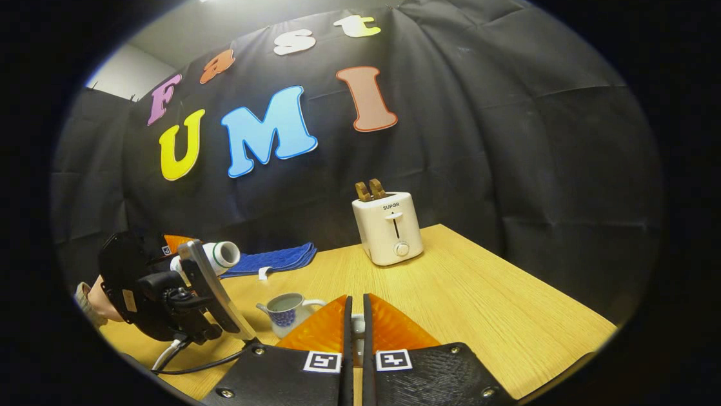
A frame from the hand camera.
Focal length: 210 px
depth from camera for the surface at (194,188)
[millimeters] 617 millimeters
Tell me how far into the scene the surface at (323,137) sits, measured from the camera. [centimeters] 65.1 centimeters
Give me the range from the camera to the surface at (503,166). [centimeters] 50.0 centimeters
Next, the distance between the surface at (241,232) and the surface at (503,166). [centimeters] 91.2 centimeters
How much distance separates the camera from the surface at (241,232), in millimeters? 659 millimeters
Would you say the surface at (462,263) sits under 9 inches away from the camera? no
